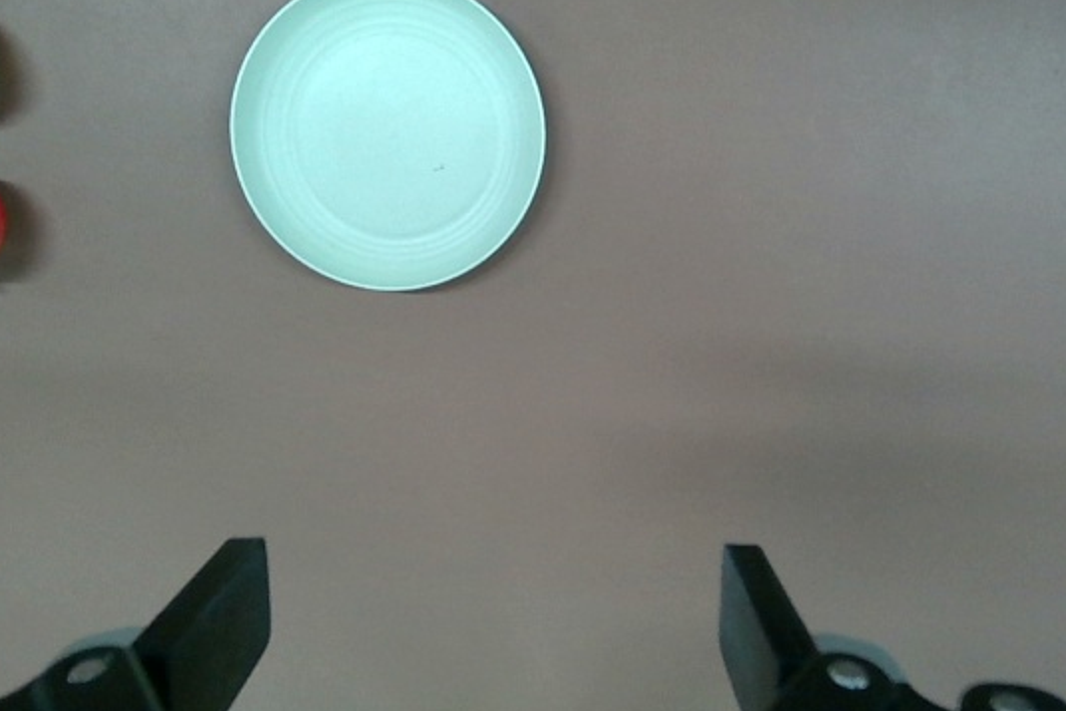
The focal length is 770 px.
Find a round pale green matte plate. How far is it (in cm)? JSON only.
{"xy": [385, 122], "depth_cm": 56.5}
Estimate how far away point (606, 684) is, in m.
0.629
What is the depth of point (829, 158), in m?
0.569
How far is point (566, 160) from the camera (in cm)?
57.1
